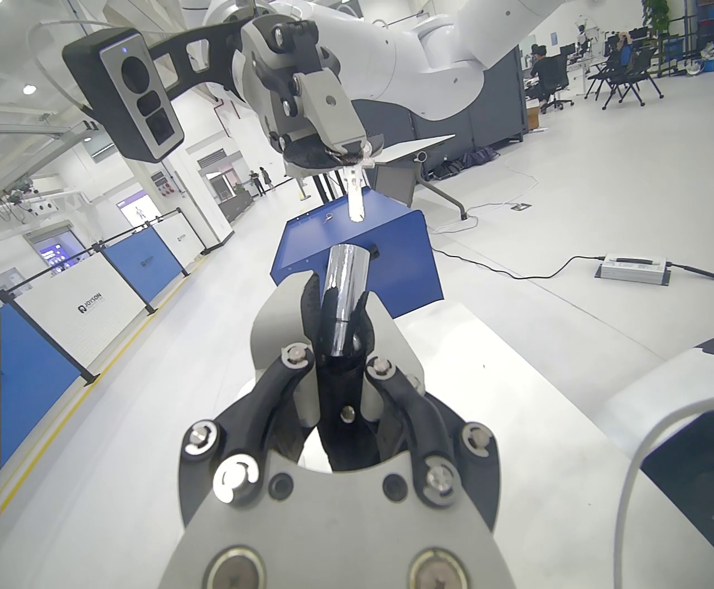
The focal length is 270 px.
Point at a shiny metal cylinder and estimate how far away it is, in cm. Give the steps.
Pixel: (346, 281)
Opposite edges: (323, 297), (358, 303)
Size in the image = √((358 − 323)² + (303 − 297)²) = 36 px
Physical size ≈ 1.5 cm
Depth = focal length × physical size / size in the image = 270 × 1.5 / 36 = 11.2 cm
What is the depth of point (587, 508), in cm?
26.3
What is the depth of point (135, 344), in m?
3.137
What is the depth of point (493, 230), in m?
2.149
